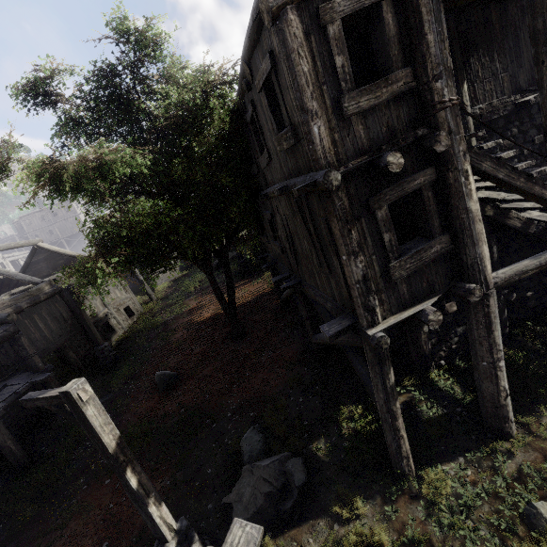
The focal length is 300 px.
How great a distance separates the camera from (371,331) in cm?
529

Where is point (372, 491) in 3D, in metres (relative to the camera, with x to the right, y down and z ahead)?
(2.07, 4.57, 6.31)

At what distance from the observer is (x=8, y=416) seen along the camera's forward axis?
13.1 meters

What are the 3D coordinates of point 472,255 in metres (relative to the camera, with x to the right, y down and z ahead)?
(3.59, -0.32, 5.41)

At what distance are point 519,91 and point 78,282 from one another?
42.7 ft

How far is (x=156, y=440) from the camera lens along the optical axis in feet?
33.2

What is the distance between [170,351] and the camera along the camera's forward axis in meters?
15.7

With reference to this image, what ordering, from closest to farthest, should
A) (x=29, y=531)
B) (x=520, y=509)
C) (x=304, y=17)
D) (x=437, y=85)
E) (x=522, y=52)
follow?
(x=304, y=17) → (x=437, y=85) → (x=520, y=509) → (x=522, y=52) → (x=29, y=531)

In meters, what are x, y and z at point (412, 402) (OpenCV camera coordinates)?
(3.64, 3.37, 7.86)

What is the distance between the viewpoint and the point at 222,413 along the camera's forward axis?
1015 cm

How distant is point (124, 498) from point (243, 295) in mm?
12077

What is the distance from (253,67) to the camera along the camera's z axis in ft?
20.2

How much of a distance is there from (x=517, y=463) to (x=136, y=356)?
16161mm

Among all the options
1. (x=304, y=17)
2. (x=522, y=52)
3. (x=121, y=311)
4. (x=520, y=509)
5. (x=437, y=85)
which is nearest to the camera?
(x=304, y=17)

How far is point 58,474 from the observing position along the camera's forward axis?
9.87m

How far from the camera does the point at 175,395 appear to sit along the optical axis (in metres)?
12.1

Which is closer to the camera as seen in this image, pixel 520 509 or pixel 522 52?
pixel 520 509

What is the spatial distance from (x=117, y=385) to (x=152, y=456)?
6031 mm

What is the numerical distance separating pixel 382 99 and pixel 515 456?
7170mm

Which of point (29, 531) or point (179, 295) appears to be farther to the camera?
point (179, 295)

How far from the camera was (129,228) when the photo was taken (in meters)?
8.51

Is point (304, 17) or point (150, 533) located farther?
point (150, 533)

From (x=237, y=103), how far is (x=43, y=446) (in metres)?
14.7
